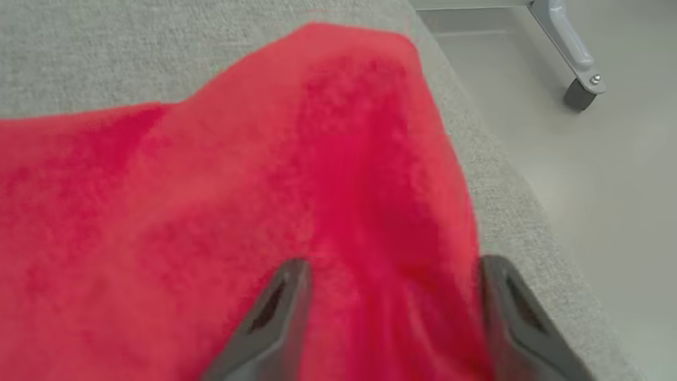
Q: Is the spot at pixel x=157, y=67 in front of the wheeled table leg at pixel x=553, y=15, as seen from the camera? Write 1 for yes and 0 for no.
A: 1
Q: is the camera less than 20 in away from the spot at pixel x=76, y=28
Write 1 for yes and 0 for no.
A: 1
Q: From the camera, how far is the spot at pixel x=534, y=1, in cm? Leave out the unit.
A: 83.2
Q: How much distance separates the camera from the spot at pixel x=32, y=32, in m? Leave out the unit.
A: 0.174
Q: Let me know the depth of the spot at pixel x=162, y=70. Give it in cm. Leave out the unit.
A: 17.8
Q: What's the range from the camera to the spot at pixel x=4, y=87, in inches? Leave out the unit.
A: 6.2
